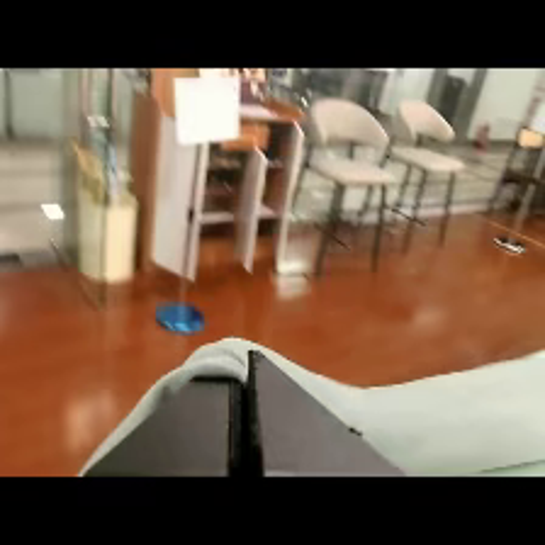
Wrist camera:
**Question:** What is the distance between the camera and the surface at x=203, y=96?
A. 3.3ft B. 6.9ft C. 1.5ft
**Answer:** B

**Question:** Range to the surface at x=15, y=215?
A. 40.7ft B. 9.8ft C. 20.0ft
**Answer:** B

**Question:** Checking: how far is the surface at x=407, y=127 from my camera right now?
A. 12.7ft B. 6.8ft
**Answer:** A

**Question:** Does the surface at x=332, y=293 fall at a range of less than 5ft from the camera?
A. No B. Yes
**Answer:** A

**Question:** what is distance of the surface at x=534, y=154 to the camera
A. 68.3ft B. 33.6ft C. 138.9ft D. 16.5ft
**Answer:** D

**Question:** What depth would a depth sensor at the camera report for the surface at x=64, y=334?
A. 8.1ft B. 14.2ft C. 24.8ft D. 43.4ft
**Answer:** A

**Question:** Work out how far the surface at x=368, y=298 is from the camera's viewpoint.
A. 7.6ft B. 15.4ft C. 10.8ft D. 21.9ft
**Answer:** C

